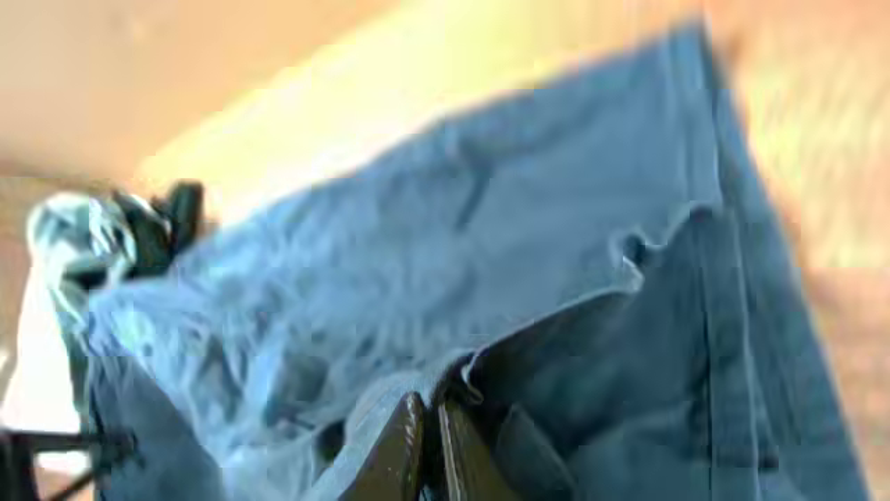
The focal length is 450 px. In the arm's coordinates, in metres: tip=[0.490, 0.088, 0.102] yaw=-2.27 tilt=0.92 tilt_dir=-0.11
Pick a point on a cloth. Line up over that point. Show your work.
Cloth: pixel (338, 299)
Spot straight below the gripper: (596, 403)
Gap right in the image ≈ -0.153 m
Gap up in the image ≈ 0.056 m
Image right, in the arm's axes = (cos(yaw), sin(yaw)) = (cos(-2.27), sin(-2.27)) = (-0.644, -0.765)
Image up, in the arm's axes = (-sin(yaw), cos(yaw)) = (0.765, -0.644)
Move = gap right × image right + gap up × image up = -0.153 × (-0.644, -0.765) + 0.056 × (0.765, -0.644) = (0.141, 0.081) m
Target = tip + move = (0.490, 0.088) + (0.141, 0.081) = (0.631, 0.169) m
Distance to move = √(0.141² + 0.081²) = 0.163 m
Lined up before the move (within 0.02 m)? 0.163 ≥ 0.02, so no
